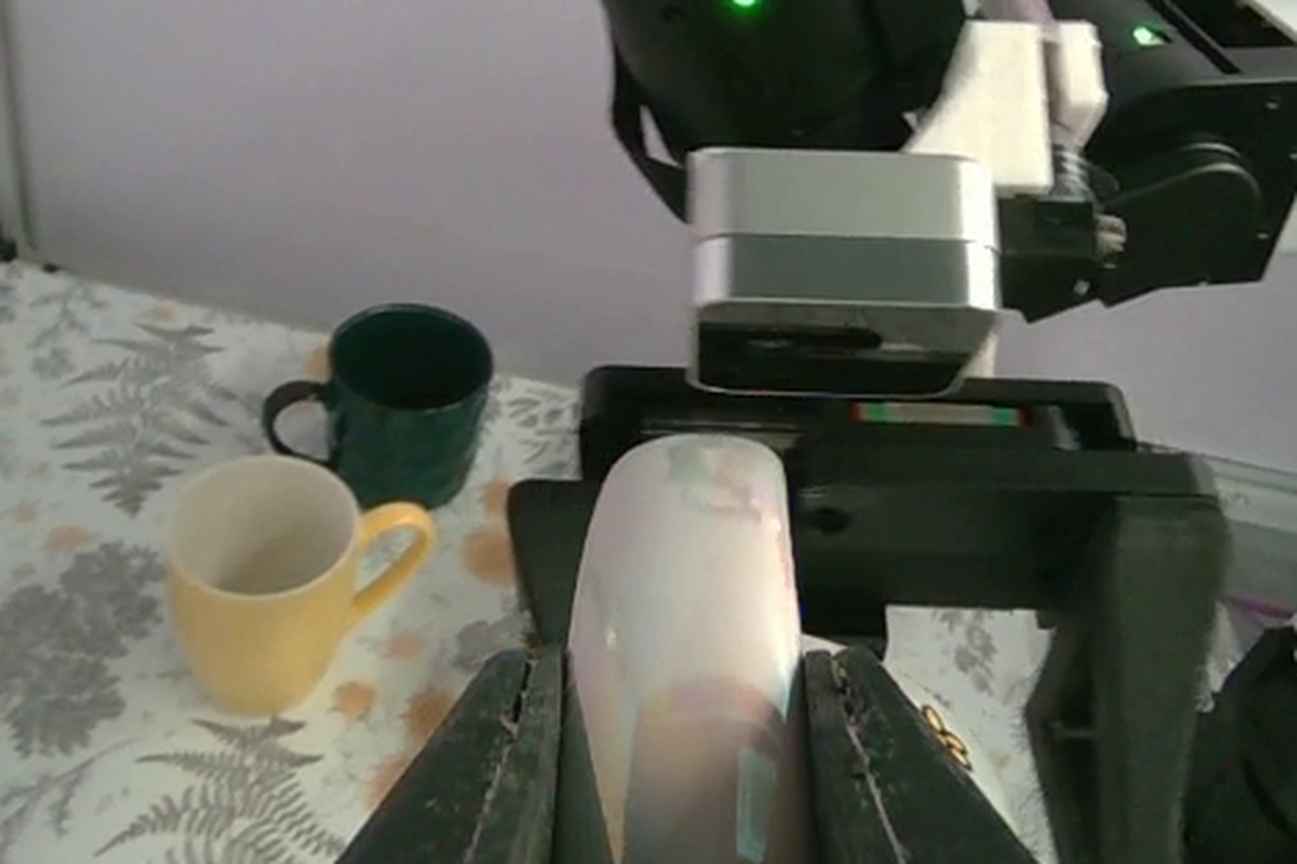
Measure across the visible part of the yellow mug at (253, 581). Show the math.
Actual size ≈ 9.9 cm
Opposite edges: (185, 657), (342, 483)
Size in the image = √((342 − 185)² + (657 − 483)²) = 234 px
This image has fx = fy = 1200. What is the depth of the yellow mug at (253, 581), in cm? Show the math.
Distance = focal length × actual size / size in the image = 1200 × 9.9 / 234 = 50.8 cm
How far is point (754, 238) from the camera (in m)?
0.162
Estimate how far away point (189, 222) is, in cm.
80.0
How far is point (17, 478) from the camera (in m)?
0.629
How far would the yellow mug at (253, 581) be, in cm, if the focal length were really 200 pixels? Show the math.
Distance = focal length × actual size / size in the image = 200 × 9.9 / 234 = 8.5 cm
